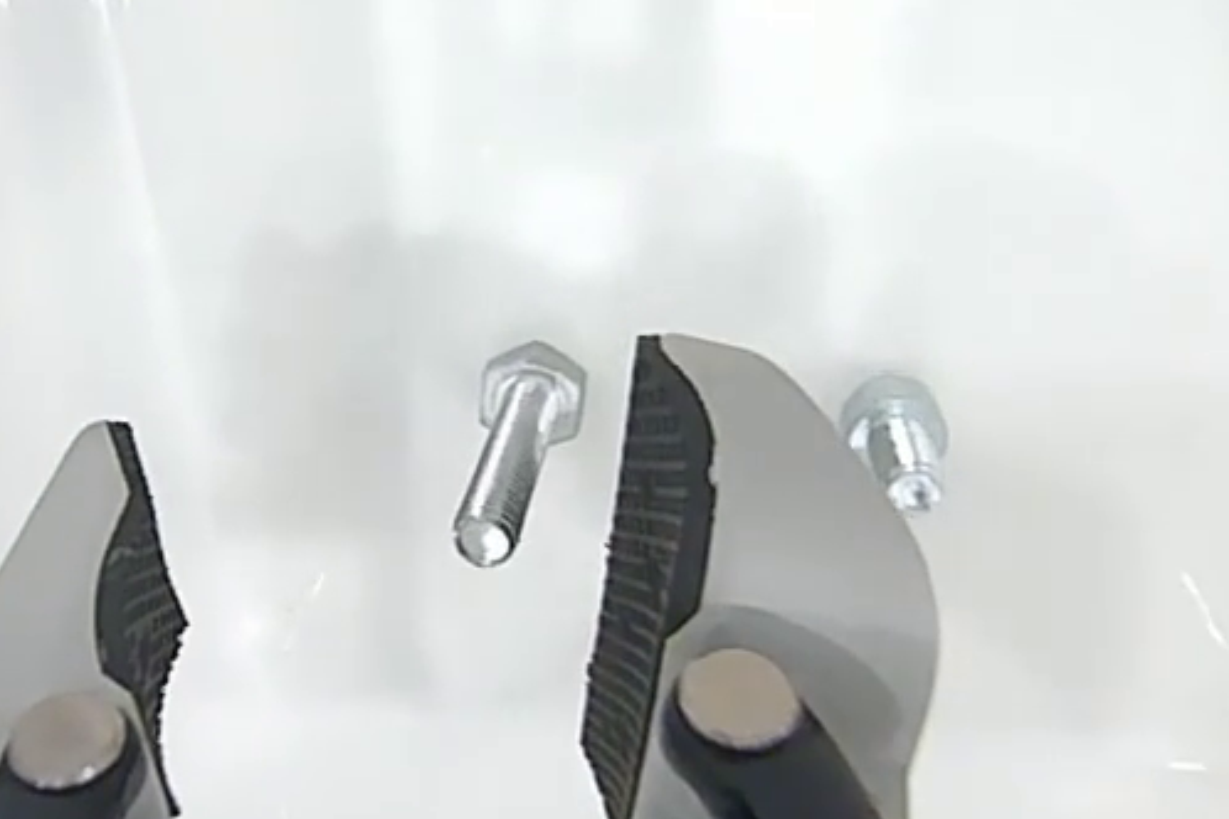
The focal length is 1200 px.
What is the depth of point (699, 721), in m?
0.084
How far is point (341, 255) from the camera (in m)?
0.164
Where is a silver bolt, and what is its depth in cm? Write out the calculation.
Location: (894, 423)
Endpoints: (863, 383), (941, 487)
Apparent span = √((941 - 863)² + (487 - 383)²) = 130 px
Actual span ≈ 1.7 cm
Distance = focal length · actual span / apparent span = 1200 · 1.7 / 130 = 15.7 cm
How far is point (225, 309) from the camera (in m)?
0.171
